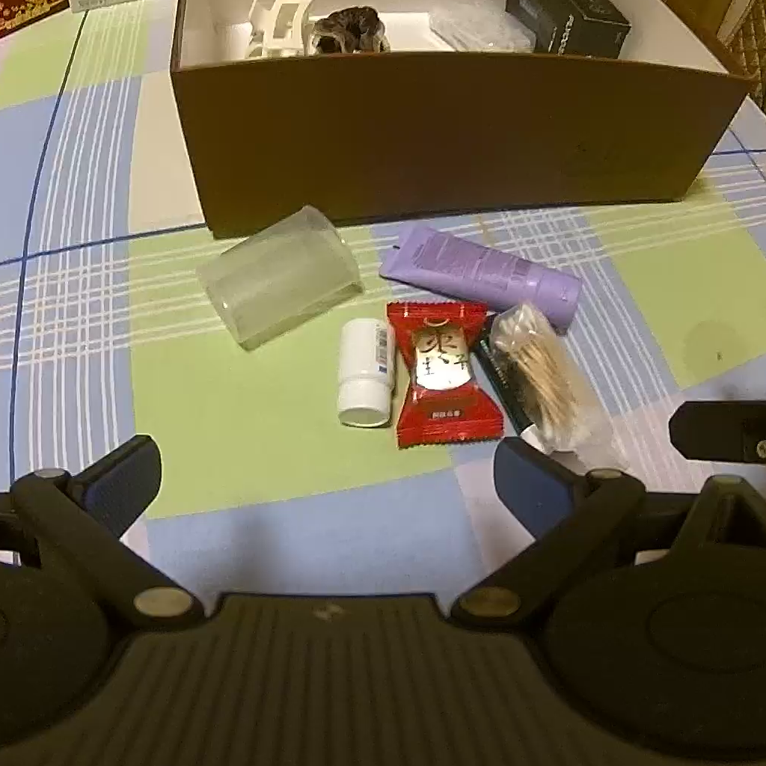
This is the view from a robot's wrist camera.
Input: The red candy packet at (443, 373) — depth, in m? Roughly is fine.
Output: It's roughly 0.25 m from the lens.
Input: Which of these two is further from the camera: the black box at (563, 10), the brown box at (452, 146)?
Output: Farther: the black box
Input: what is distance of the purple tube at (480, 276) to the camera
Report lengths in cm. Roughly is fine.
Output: I'd estimate 28 cm.
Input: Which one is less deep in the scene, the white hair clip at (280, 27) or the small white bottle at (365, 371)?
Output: That's the small white bottle.
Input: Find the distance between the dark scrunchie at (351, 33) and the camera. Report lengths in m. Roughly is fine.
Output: Somewhere near 0.36 m.
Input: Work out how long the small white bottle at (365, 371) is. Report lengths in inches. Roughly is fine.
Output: Around 2 in long.
